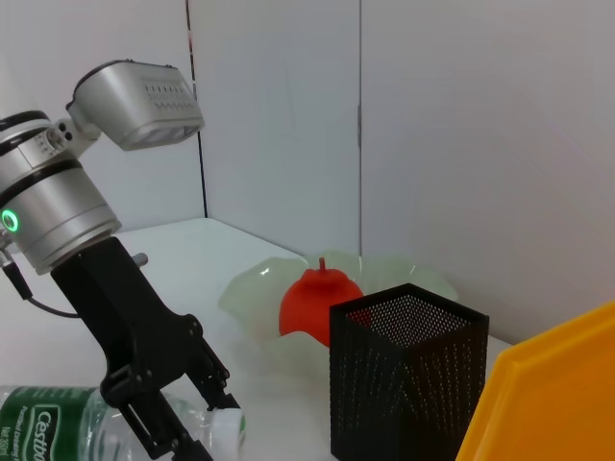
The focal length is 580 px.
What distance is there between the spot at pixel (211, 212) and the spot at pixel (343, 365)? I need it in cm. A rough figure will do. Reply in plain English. I'd say 69cm.
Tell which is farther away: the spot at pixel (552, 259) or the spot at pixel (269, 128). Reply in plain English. The spot at pixel (269, 128), it's more distant.
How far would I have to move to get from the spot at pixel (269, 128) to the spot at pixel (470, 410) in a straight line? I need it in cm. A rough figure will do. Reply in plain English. I get 54cm.
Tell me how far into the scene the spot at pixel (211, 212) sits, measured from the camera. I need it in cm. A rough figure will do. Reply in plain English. Close to 102cm.
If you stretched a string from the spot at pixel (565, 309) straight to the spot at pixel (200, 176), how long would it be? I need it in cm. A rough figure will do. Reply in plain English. They're about 68cm apart.
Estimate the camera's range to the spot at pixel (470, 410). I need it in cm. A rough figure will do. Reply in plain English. Maybe 36cm.
